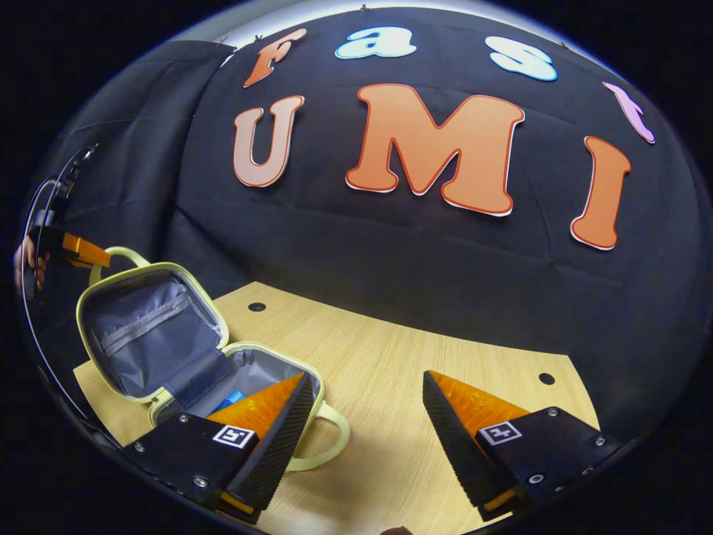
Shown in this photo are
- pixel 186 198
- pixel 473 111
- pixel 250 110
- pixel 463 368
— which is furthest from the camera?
pixel 186 198

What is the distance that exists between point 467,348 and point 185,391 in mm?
635

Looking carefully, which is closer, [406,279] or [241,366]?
[241,366]

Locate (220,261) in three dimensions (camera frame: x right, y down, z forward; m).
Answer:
(-0.500, -0.026, 0.774)

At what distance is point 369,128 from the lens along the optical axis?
17.62 inches

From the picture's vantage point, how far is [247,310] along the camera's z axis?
2.024ft

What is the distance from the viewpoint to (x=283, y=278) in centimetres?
70.3

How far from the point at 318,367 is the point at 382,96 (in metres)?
0.69

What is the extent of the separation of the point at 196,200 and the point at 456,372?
3.422 ft

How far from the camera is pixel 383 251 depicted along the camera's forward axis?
54.8 centimetres

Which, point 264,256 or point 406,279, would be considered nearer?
point 406,279

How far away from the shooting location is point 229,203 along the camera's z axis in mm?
668

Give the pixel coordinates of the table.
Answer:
[391,357]

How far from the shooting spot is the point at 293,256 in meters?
0.65

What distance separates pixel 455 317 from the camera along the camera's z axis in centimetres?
55.3

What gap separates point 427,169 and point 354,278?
34.5 centimetres

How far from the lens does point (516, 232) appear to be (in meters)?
0.41

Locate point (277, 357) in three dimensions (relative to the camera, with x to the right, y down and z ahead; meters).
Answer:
(-0.144, 0.181, 0.384)

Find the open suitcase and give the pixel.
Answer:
[153, 334]
